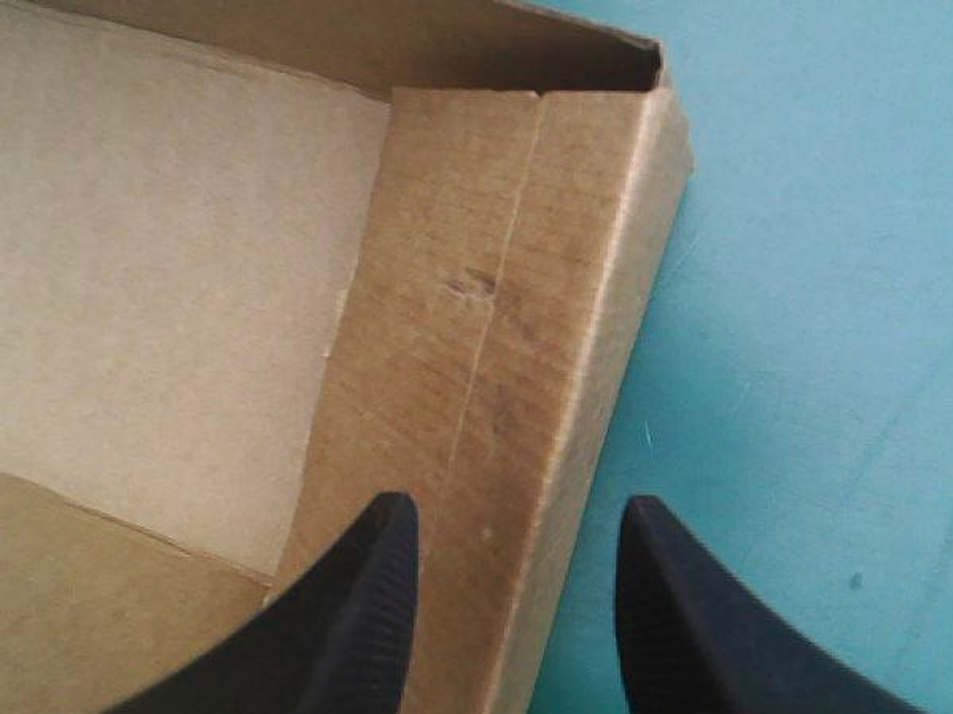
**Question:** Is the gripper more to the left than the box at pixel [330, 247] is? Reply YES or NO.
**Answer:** NO

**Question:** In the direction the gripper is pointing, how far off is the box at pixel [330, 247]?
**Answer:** About 16.1cm

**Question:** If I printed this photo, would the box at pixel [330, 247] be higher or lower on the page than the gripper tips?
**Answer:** Higher

